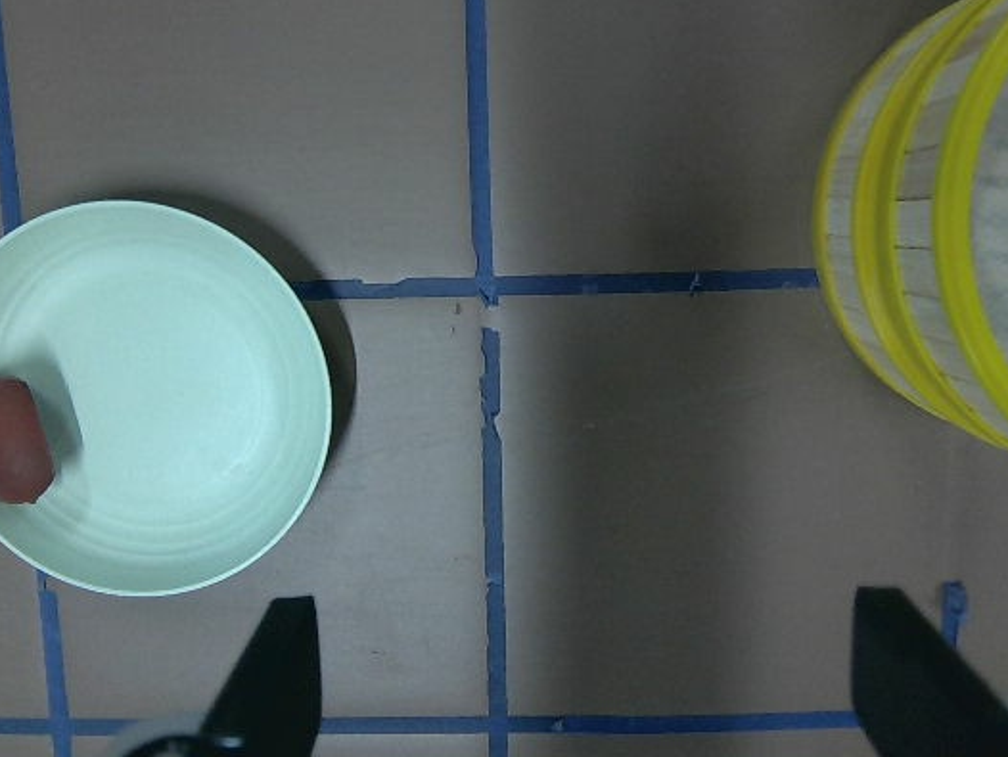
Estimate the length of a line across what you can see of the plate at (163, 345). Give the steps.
Real size: about 19.9 cm
Edges: (130, 202), (130, 593)
Apparent size = 593 - 202 = 391 px
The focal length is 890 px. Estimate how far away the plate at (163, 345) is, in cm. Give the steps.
Distance from the camera = focal length * real size / apparent size = 890 * 19.9 / 391 = 45.3 cm
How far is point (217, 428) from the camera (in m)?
0.464
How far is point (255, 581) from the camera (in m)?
0.479
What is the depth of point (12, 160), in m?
0.452
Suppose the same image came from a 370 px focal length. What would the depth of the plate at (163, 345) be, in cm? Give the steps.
Distance from the camera = focal length * real size / apparent size = 370 * 19.9 / 391 = 18.8 cm
